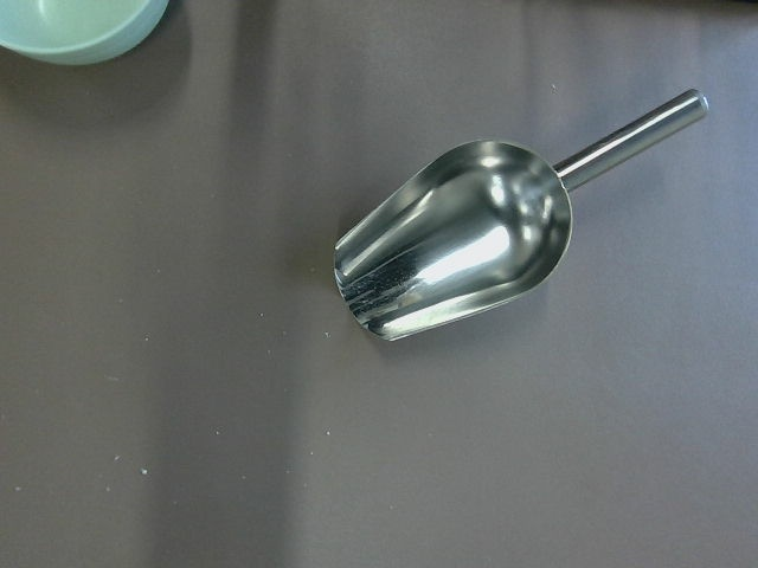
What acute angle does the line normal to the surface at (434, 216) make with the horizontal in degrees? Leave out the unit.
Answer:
78
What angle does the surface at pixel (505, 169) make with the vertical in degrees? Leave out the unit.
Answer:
53
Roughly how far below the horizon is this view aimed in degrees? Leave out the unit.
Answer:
86
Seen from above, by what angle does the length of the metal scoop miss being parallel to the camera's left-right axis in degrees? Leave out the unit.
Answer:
34
